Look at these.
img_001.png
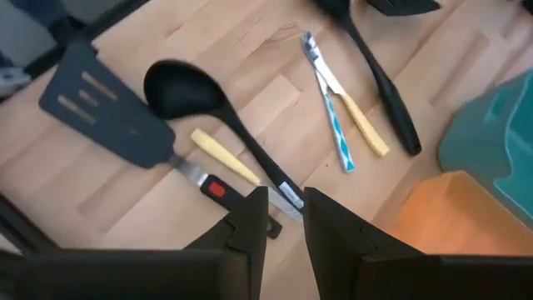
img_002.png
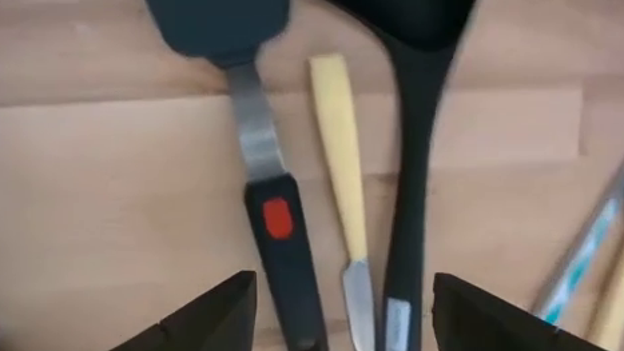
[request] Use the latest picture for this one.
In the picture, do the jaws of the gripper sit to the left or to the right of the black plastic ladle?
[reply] Left
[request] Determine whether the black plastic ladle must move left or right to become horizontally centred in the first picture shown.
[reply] Right
